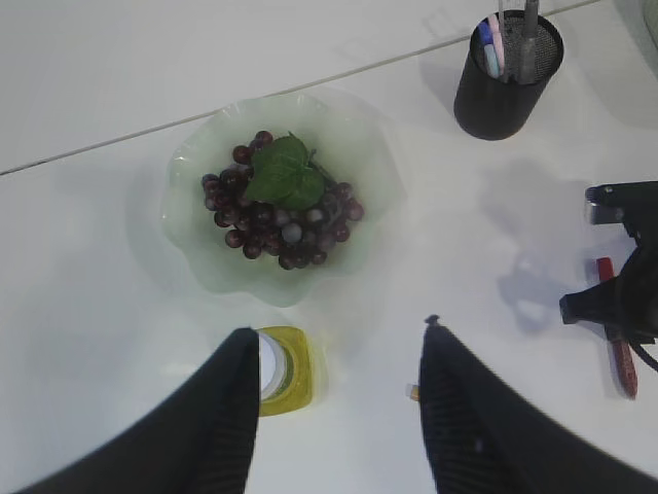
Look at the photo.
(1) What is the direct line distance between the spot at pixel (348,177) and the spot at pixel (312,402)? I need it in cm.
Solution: 22.1 cm.
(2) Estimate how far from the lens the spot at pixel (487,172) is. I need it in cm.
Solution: 54.0 cm.
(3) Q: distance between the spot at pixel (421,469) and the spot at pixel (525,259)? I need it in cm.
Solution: 22.2 cm.
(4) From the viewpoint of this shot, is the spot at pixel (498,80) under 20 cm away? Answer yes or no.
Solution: No.
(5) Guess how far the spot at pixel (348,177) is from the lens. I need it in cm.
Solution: 51.0 cm.
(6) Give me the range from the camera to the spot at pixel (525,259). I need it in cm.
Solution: 50.6 cm.
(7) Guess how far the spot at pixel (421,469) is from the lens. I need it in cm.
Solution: 45.3 cm.
